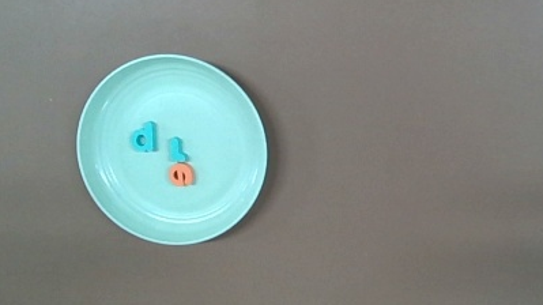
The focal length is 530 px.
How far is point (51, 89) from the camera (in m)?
0.56
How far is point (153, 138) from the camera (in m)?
0.56
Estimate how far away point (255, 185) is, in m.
0.55
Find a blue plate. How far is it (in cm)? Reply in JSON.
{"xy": [195, 105], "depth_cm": 55.3}
